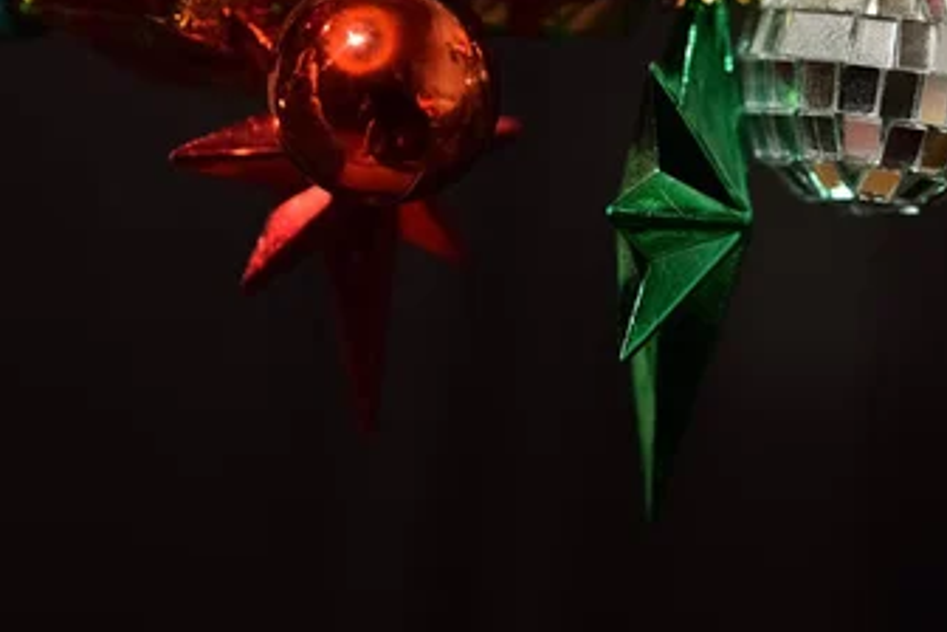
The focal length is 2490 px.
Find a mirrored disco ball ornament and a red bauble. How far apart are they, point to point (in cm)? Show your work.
Mirrored disco ball ornament: pixel (875, 80), depth ≈ 27.7 cm
Red bauble: pixel (381, 91), depth ≈ 25.9 cm
Difference in the image plane ≈ 5.5 cm
Depth difference = 27.7 − 25.9 = 1.8 cm
Straight-line distance = √(difference in the image plane² + depth difference²) = √(5.5² + 1.8²) = 5.8 cm
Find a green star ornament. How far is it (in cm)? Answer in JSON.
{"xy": [683, 193], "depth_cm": 28.1}
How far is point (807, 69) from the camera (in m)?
0.28
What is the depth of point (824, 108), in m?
0.28
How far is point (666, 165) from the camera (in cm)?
28.2
